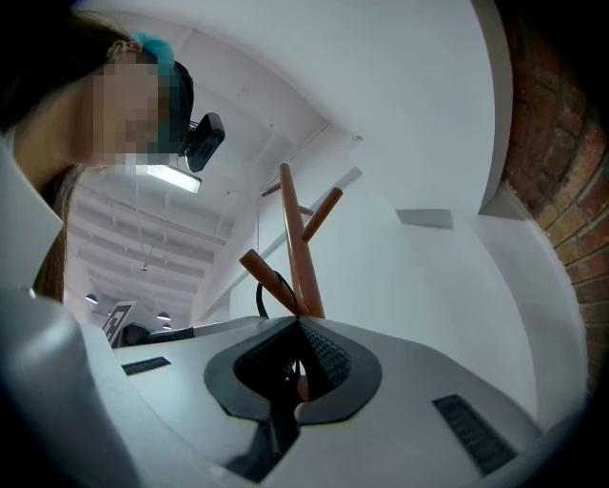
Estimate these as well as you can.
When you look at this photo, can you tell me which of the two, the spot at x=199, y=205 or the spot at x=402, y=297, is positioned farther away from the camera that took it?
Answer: the spot at x=199, y=205
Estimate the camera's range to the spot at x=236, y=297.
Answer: 5.5 feet
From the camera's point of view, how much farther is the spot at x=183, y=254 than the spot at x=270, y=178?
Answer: 2.9 feet
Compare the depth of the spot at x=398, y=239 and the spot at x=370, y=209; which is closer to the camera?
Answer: the spot at x=398, y=239
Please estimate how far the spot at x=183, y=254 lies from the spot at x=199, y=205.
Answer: 4.9 feet
